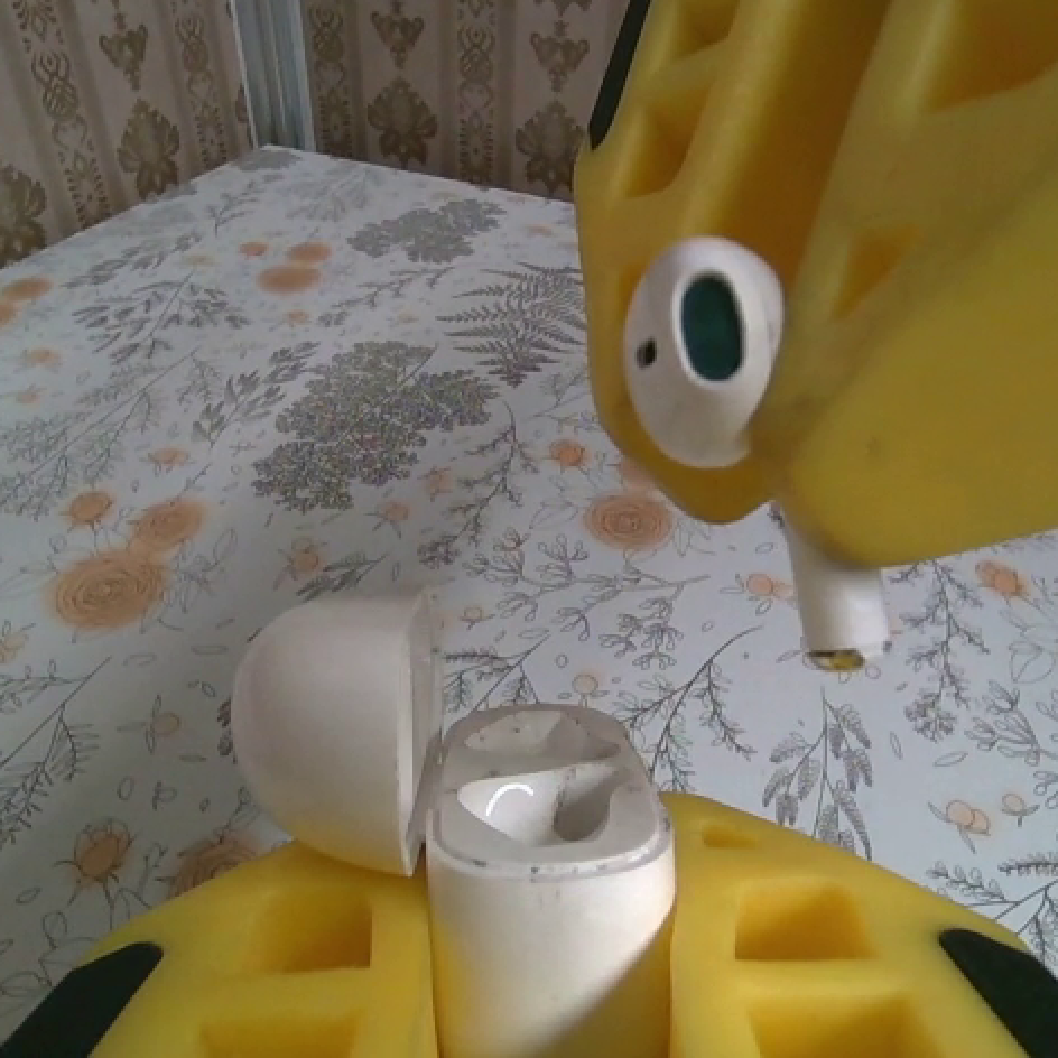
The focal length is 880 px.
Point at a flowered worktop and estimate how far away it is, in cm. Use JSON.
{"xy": [79, 431], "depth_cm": 43.0}
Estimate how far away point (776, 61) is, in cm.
6.8
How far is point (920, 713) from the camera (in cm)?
31.9
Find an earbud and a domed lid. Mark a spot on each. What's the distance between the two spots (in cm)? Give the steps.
Earbud: pixel (704, 353), depth ≈ 5.6 cm
Domed lid: pixel (328, 734), depth ≈ 6.4 cm
Difference across the image ≈ 3.7 cm
Depth difference = 6.4 - 5.6 = 0.8 cm
Straight-line distance = sqrt(difference across the image^2 + depth difference^2) = sqrt(3.7^2 + 0.8^2) = 3.8 cm
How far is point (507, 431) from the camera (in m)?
0.45
